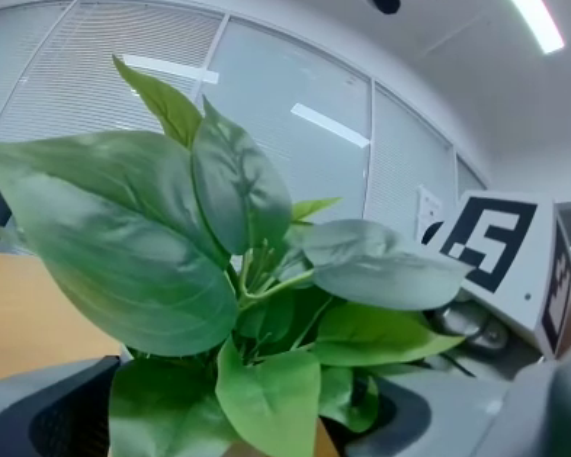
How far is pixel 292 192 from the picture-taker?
3.907 feet

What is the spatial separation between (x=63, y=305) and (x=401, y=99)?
2.365 m

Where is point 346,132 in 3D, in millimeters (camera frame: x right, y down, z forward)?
(407, -611, 1412)

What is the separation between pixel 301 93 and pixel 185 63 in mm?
712

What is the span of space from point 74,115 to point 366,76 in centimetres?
197.6

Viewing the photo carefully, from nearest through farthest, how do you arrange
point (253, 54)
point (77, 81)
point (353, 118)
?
point (77, 81)
point (253, 54)
point (353, 118)

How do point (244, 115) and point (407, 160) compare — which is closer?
point (244, 115)

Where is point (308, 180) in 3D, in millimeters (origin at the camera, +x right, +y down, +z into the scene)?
(132, -264, 1242)

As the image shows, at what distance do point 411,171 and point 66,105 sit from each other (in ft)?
7.525

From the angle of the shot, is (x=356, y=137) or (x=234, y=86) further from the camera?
(x=356, y=137)

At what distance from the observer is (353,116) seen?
57.68 inches

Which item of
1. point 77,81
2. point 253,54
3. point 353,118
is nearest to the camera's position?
point 77,81

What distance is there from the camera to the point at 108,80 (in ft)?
2.730

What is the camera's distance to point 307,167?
1248 mm

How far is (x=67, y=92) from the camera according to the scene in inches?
28.53

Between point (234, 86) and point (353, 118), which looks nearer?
point (234, 86)

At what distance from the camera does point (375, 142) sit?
1.516 m

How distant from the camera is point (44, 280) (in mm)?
268

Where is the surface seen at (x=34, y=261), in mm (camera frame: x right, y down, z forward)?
(-646, 73, 330)

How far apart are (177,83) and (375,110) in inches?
53.36

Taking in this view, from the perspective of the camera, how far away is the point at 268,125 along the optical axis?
1180 mm

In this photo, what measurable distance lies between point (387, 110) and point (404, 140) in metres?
0.255

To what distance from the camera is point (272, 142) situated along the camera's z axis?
117.7cm
